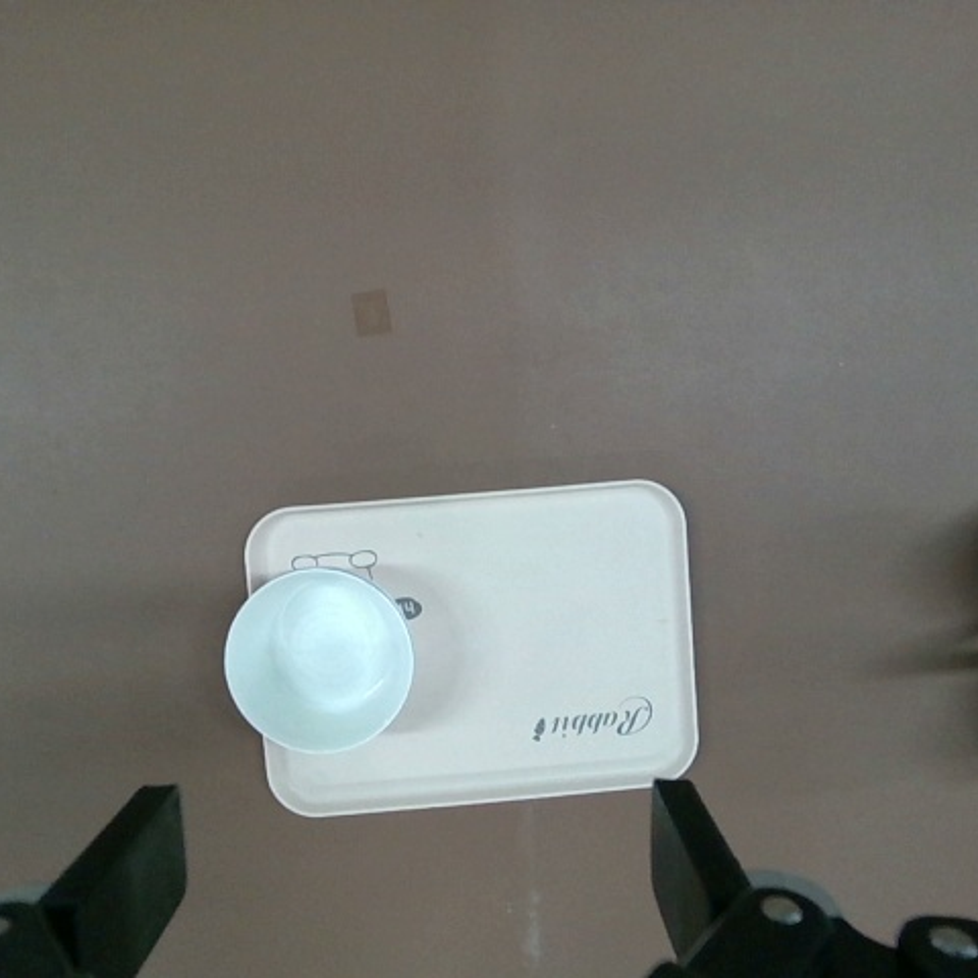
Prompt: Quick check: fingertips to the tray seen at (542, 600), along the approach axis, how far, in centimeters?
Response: 39.2

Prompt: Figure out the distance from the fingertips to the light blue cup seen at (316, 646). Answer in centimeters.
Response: 39.1

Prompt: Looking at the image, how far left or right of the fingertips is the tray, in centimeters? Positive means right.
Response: 6.0

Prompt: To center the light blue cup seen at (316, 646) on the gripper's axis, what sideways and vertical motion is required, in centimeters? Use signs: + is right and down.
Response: -9.6, 7.3

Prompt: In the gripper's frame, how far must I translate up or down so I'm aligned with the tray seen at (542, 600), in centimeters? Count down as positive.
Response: 4.4

